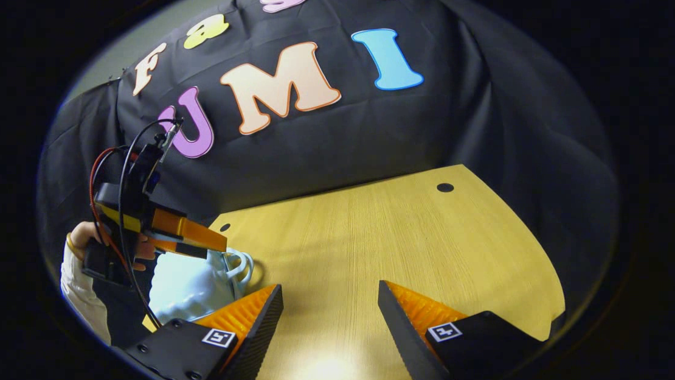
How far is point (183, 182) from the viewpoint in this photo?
73.7 cm

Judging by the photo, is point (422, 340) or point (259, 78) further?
point (259, 78)

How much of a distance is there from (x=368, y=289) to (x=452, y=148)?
645 mm

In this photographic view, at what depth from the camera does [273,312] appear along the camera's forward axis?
0.362 feet

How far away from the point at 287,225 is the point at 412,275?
0.44 metres

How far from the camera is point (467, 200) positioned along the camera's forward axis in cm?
47.8

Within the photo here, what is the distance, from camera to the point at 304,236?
21.72 inches

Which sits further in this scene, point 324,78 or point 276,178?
point 276,178

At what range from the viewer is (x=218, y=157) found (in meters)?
0.68

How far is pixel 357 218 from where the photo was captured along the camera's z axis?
56.0 cm

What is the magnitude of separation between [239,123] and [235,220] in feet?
1.52

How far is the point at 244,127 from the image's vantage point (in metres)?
0.62

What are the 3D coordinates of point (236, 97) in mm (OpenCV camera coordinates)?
(-353, -389, 568)

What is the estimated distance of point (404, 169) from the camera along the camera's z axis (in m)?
0.69

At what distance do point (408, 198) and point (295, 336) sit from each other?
0.51 metres

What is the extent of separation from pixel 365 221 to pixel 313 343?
37.9 centimetres

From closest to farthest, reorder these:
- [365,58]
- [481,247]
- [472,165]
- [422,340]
[422,340], [481,247], [365,58], [472,165]

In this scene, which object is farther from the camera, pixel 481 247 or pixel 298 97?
pixel 298 97

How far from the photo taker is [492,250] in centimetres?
30.5

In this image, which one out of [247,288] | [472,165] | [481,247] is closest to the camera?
[481,247]

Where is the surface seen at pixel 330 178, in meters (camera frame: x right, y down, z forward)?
(-0.025, -0.050, 0.721)

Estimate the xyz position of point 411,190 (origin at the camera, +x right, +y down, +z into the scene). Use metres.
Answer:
(0.242, -0.002, 0.610)

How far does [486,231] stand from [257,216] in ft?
2.55
